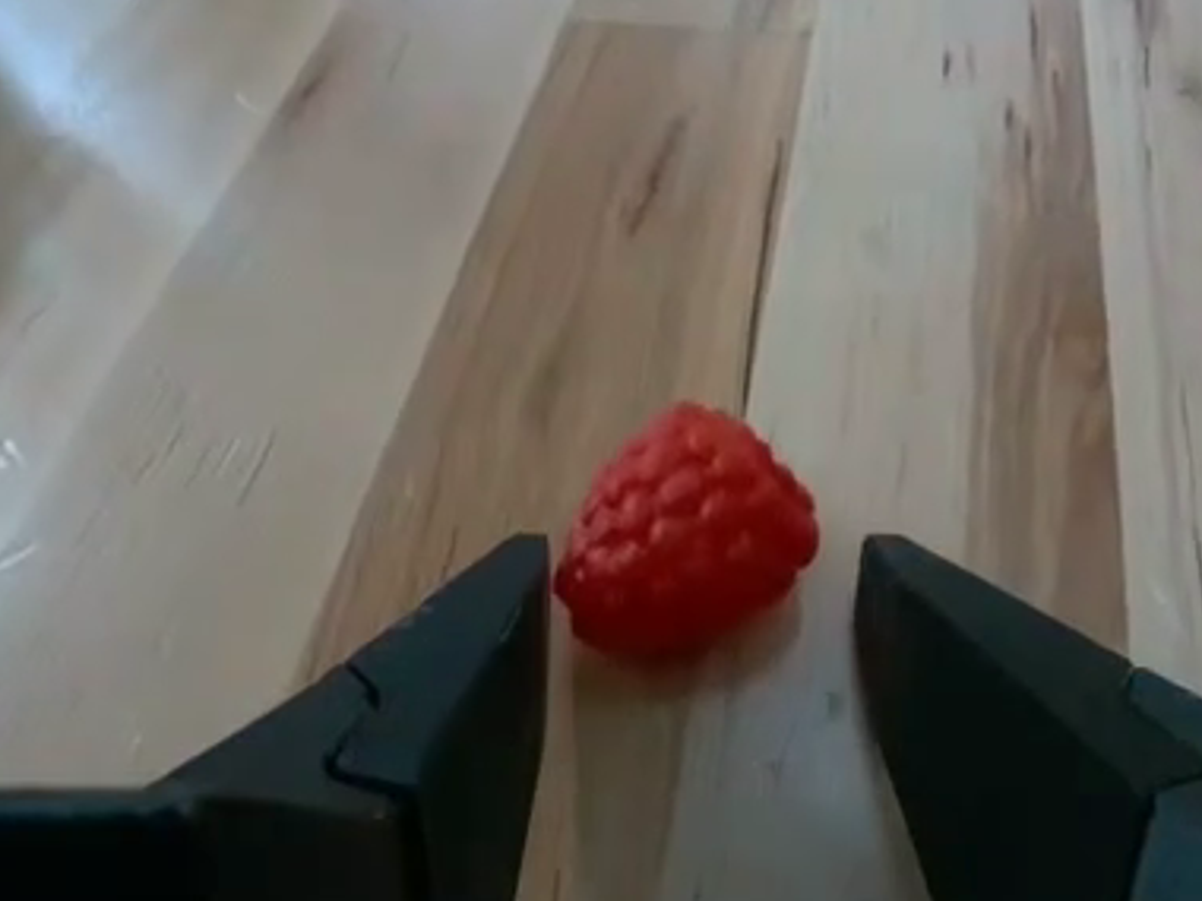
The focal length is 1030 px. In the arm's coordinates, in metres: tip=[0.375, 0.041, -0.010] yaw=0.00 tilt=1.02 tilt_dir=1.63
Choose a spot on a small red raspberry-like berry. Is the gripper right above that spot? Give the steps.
Small red raspberry-like berry: at (687, 529)
Going straight down, the gripper lands at: (724, 589)
Offset right in the picture: about -0.003 m
Offset up in the picture: about 0.002 m
Picture right, in the arm's axes = (cos(yaw), sin(yaw)) = (cos(0.00), sin(0.00)) = (1.000, 0.000)
Picture up, in the arm's axes = (-sin(yaw), cos(yaw)) = (0.000, 1.000)
Move = offset right * picture right + offset up * picture up = -0.003 * (1.000, 0.000) + 0.002 * (0.000, 1.000) = (-0.003, 0.002) m
Target = tip + move = (0.375, 0.041) + (-0.003, 0.002) = (0.372, 0.043) m
Length of the move = sqrt((-0.003)^2 + 0.002^2) = 0.004 m
Lined up (within 0.02 m)? 0.004 < 0.02, so yes
